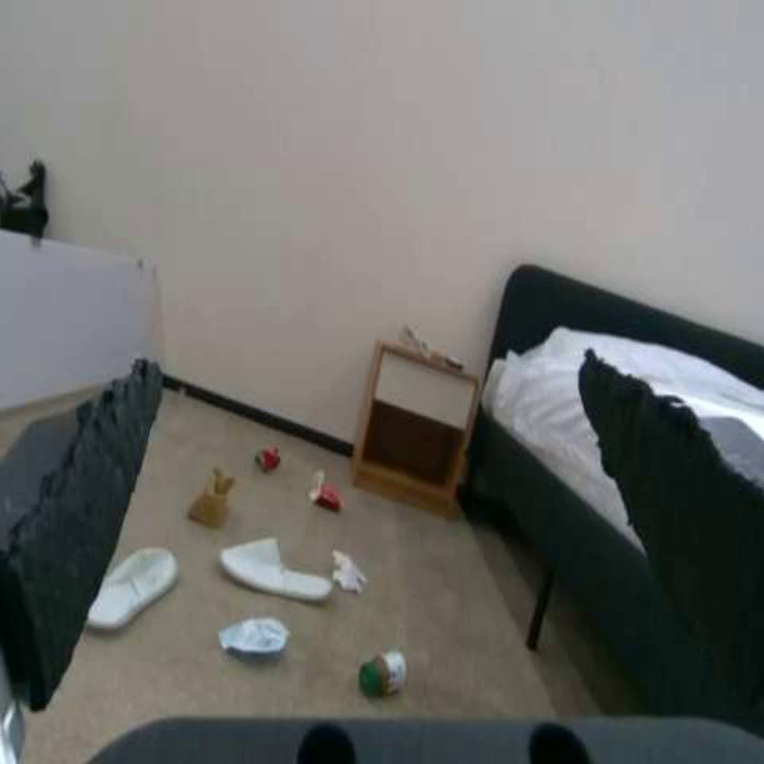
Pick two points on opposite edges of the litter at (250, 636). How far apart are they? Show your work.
Physical span ≈ 12.9 cm
Edge pixels: (219, 636), (287, 636)
Apparent span = 287 − 219 = 68 px
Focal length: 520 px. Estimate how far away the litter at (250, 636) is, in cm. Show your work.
Depth = focal length × physical span ÷ apparent span = 520 × 12.9 ÷ 68 = 98.6 cm
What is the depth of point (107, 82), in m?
2.35
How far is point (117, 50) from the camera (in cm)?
233.1
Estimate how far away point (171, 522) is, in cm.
133.4
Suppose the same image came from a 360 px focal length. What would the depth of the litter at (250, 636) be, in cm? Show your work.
Depth = focal length × physical span ÷ apparent span = 360 × 12.9 ÷ 68 = 68.3 cm
